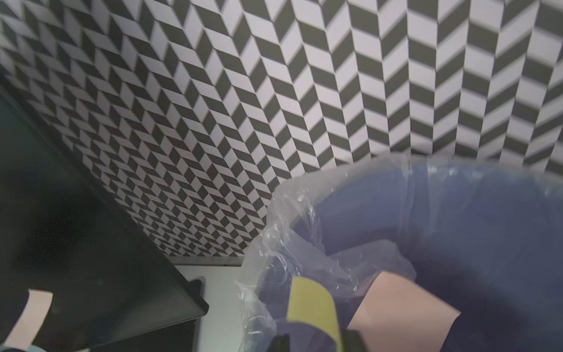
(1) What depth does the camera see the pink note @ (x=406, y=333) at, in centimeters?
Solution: 20.6 centimeters
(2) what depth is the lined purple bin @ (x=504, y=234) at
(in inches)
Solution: 8.1 inches
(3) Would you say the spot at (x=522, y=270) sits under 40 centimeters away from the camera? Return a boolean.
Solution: true
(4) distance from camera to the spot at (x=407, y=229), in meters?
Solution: 0.258 meters
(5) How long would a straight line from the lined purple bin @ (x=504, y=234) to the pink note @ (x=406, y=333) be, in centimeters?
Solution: 11.6 centimeters
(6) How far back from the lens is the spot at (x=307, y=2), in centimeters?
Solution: 25.0 centimeters
